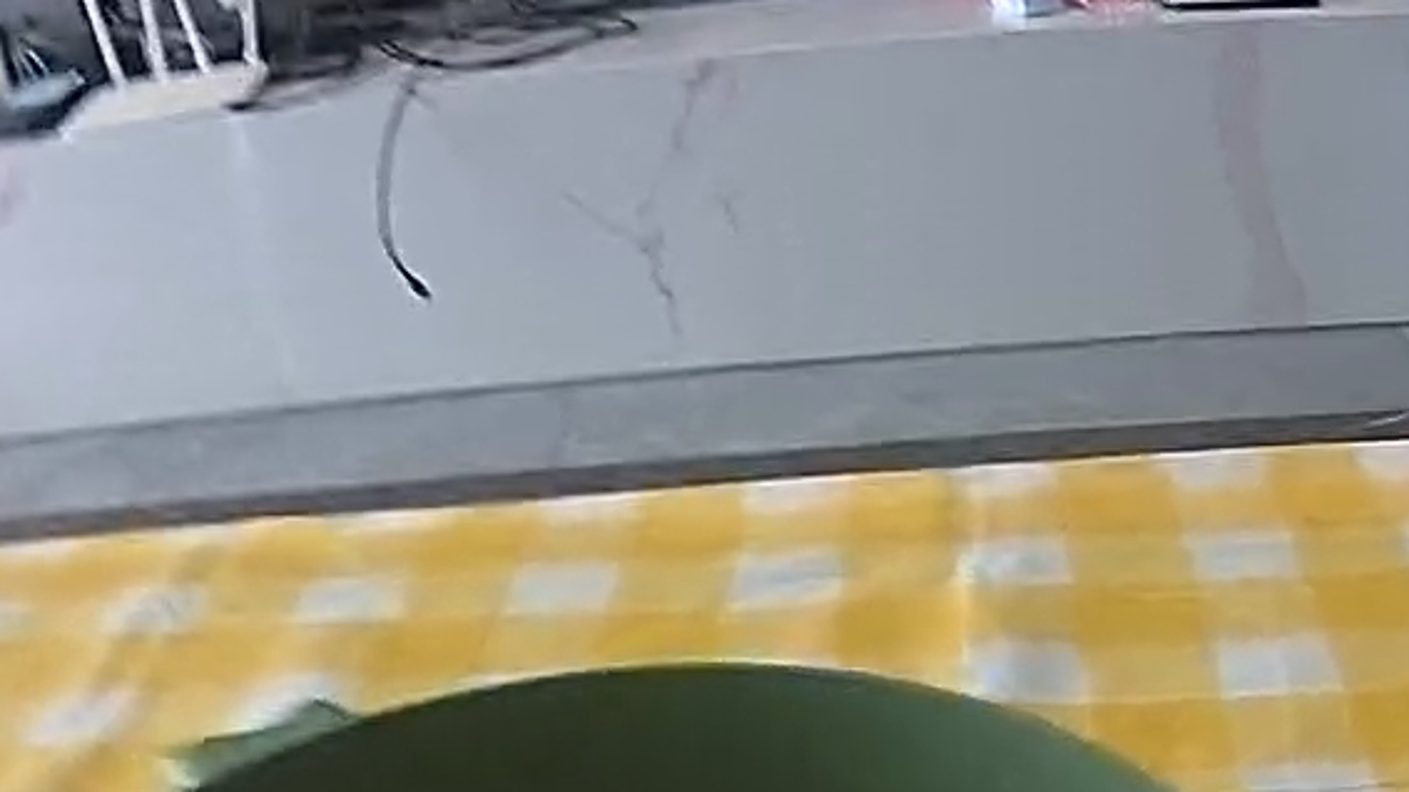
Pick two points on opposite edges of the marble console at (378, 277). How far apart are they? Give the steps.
Actual span ≈ 31.3 cm
Opposite edges: (361, 76), (389, 396)
Apparent span = √((389 − 361)² + (396 − 76)²) = 321 px
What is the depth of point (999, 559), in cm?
49.8
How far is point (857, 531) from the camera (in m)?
0.523
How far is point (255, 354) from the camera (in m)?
1.813
